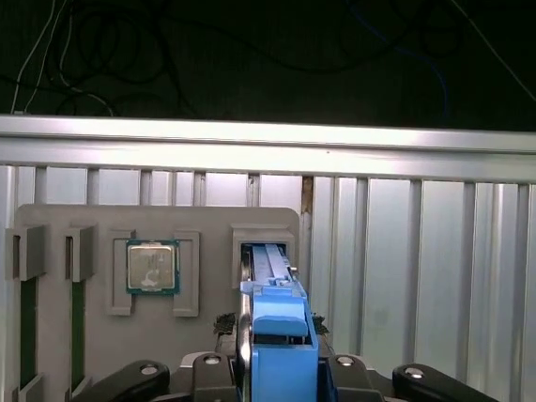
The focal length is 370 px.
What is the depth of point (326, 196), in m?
0.273
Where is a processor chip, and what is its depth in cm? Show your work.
Location: (153, 270)
Opposite edges: (152, 240), (152, 293)
Span in pixels = 293 − 240 = 53 px
True span ≈ 3.7 cm
Depth = focal length × true span ÷ span in pixels = 370 × 3.7 ÷ 53 = 25.8 cm
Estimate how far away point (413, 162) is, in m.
0.272
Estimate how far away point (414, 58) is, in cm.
109.4
